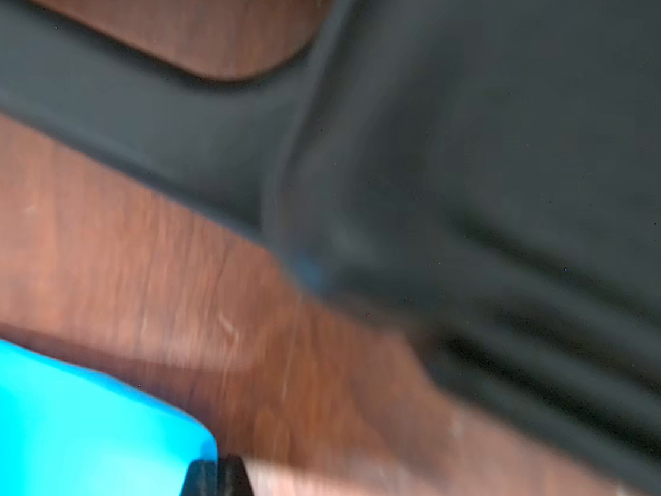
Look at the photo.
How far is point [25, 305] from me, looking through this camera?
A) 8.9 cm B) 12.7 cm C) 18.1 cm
A) 8.9 cm
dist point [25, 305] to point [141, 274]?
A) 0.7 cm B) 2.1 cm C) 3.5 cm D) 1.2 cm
C) 3.5 cm
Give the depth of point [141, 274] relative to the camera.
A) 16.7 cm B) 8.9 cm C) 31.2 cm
B) 8.9 cm
